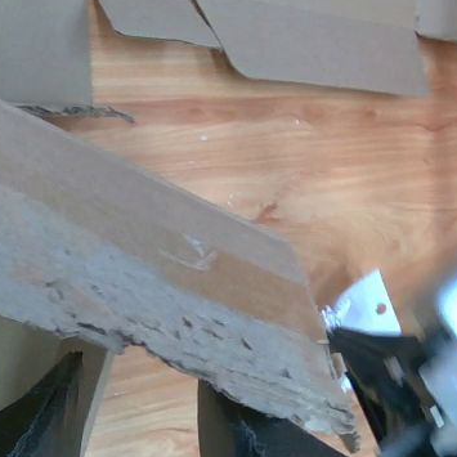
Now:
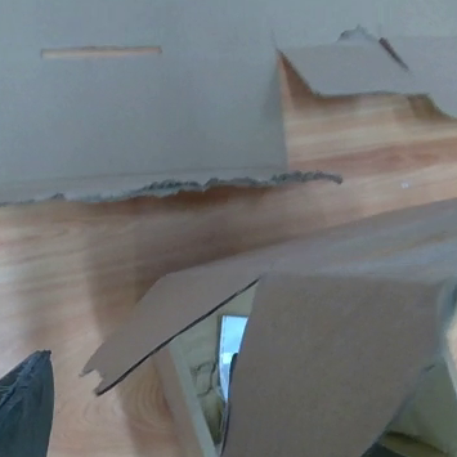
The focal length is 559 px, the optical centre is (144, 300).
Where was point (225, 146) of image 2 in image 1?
[29, 77]
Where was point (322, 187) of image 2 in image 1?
[125, 129]
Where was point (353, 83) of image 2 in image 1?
[154, 27]
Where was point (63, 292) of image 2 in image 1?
out of view
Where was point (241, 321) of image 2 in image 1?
hidden
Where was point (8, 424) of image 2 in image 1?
on the gripper
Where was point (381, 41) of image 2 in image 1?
out of view
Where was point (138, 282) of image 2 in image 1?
out of view
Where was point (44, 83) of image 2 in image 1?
out of view
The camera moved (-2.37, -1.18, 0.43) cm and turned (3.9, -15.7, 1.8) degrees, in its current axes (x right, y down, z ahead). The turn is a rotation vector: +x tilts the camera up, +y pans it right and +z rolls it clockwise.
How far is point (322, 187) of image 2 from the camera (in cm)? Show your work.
In image 1: (125, 129)
Lens distortion: small
Corrected for the turn = (125, 129) rotated by (-3.9, 15.7, -1.8) degrees = (275, 164)
Parallax in x = 275 − 322 = -47 px
Pixels from centre = 275 − 144 = 131 px
Depth = (focal length × move right − pixels from centre × move ahead) / parallax = (559 × (-2.37) − 131 × 0.43) / (-47) = (-1324.83 − 56.33) / (-47) = -1381.16 / (-47) = 29.4 cm
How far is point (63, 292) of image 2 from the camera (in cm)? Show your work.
In image 1: out of view, so can't triangulate
Depth ≈ 26.7 cm
